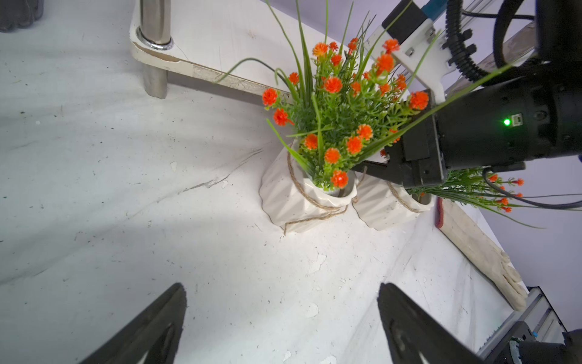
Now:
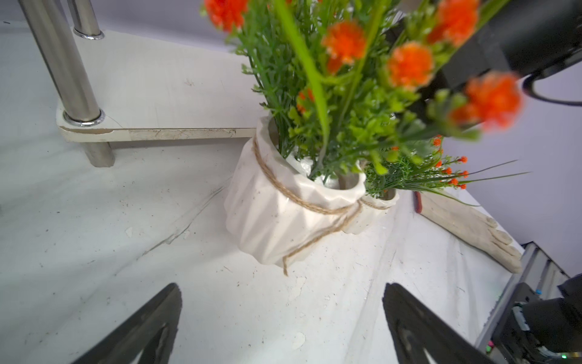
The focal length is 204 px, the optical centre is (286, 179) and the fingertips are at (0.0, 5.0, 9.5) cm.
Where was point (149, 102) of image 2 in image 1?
[213, 42]
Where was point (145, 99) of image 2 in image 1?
[211, 39]
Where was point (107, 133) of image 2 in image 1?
[173, 61]
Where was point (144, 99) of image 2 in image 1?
[209, 38]
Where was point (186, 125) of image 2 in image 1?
[245, 76]
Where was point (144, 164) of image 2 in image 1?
[193, 105]
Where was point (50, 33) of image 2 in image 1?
out of view
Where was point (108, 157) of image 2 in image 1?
[162, 88]
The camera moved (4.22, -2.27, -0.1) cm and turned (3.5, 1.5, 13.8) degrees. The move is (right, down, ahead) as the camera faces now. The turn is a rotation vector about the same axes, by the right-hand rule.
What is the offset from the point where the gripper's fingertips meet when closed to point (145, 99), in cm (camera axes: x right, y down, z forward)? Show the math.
In image 1: (211, 39)
Lens distortion: small
Without the rotation = (211, 39) rotated by (-3.5, -1.5, -13.8) degrees = (179, 77)
Parallax in x = 179 - 145 = 34 px
Pixels from centre = 179 - 286 = -107 px
Depth = (focal length × move right - pixels from centre × move ahead) / parallax = (204 × 4.22 - (-107) × (-0.1)) / 34 = (860.88 - 10.7) / 34 = 850.18 / 34 = 25.0 cm
Right of the camera ≈ -17.2 cm
Down from the camera ≈ -9.2 cm
Offset = (right, down, depth) - fingertips = (-17.2, -9.2, 25.0) - (0.0, 5.0, 9.5) = (-17.2, -14.2, 15.5) cm
Between the fingers? no
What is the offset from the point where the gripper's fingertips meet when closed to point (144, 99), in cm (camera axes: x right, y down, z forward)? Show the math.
In image 1: (209, 38)
Lens distortion: small, but non-square pixels can throw off triangulation
Depth by eye ≈ 24.3 cm
Right of the camera ≈ -16.9 cm
Down from the camera ≈ -9.0 cm
Offset = (right, down, depth) - fingertips = (-16.9, -9.0, 24.3) - (0.0, 5.0, 9.5) = (-16.9, -14.0, 14.8) cm
Between the fingers? no
